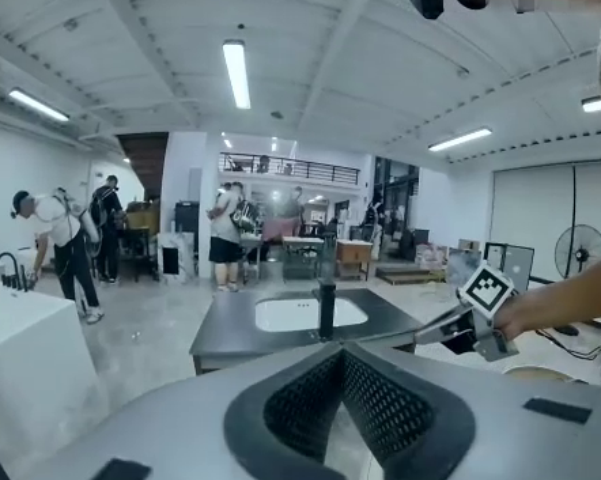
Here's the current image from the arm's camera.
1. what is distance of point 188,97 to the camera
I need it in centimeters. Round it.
263
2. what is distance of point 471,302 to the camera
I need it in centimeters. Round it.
24
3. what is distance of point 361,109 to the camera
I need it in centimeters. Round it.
266
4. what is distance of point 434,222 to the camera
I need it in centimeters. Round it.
449
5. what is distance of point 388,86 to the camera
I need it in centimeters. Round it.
199
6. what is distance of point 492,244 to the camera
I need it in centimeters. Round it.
204
